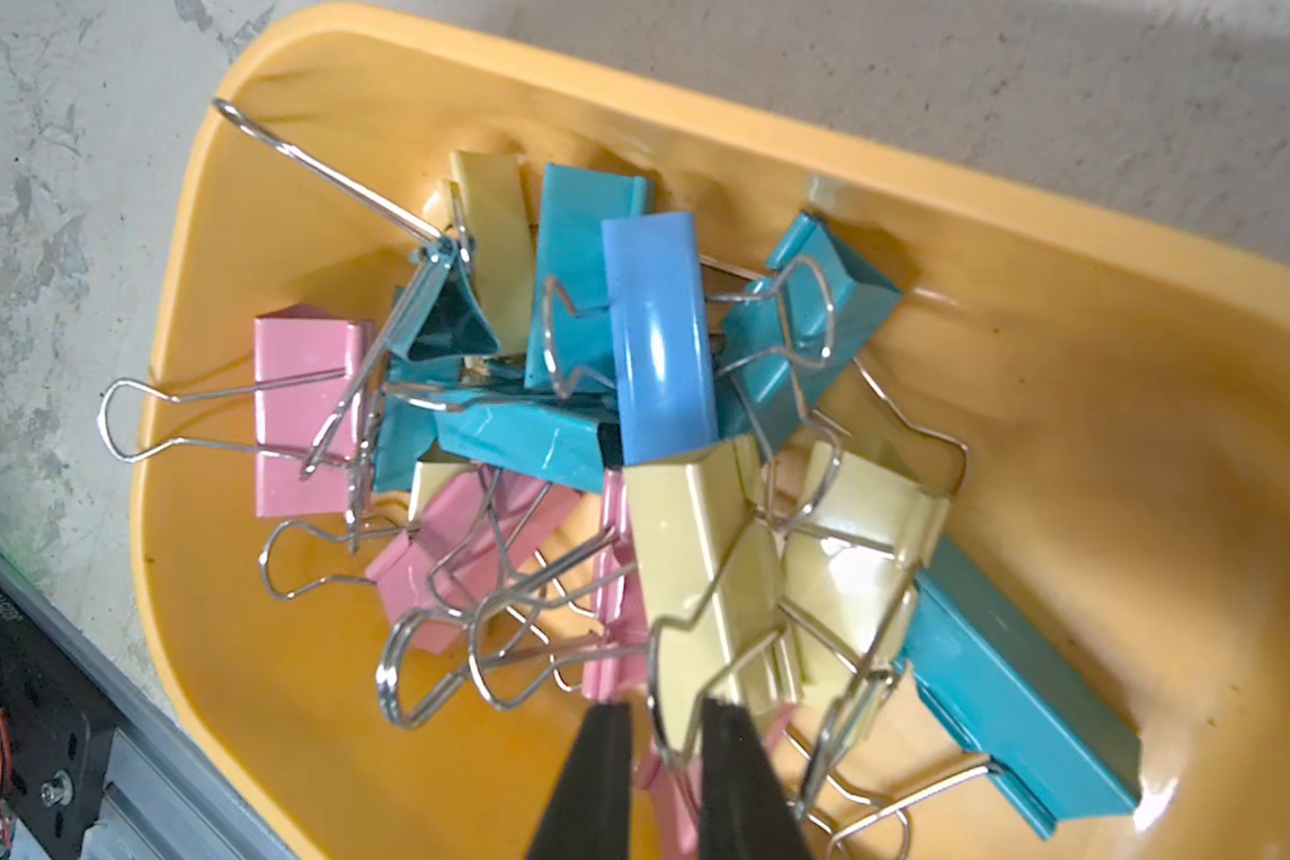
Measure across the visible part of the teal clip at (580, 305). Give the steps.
Actual size ~ 4.6 cm
Edge pixels: (570, 378), (600, 173)
Size in the image = sqrt((600 - 570)**2 + (378 - 173)**2) = 207 px
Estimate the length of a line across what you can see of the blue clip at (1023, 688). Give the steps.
Actual size ~ 2.5 cm
Edge pixels: (963, 747), (1059, 654)
Size in the image = sqrt((1059 - 963)**2 + (747 - 654)**2) = 134 px
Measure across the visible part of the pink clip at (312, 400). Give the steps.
Actual size ~ 5.2 cm
Edge pixels: (312, 307), (312, 514)
Size in the image = 514 - 307 = 207 px
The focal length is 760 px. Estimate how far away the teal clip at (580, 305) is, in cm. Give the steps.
Distance = focal length * actual size / size in the image = 760 * 4.6 / 207 = 16.9 cm
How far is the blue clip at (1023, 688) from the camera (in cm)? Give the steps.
Distance = focal length * actual size / size in the image = 760 * 2.5 / 134 = 14.2 cm
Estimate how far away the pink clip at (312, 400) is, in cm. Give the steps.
Distance = focal length * actual size / size in the image = 760 * 5.2 / 207 = 19.1 cm
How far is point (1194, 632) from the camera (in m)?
0.142
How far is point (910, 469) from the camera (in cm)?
16.5
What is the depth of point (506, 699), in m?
0.203
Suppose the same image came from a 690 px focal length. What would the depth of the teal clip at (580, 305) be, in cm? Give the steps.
Distance = focal length * actual size / size in the image = 690 * 4.6 / 207 = 15.3 cm
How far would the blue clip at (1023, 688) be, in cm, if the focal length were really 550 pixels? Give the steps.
Distance = focal length * actual size / size in the image = 550 * 2.5 / 134 = 10.3 cm
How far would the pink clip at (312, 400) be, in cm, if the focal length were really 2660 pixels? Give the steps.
Distance = focal length * actual size / size in the image = 2660 * 5.2 / 207 = 66.8 cm
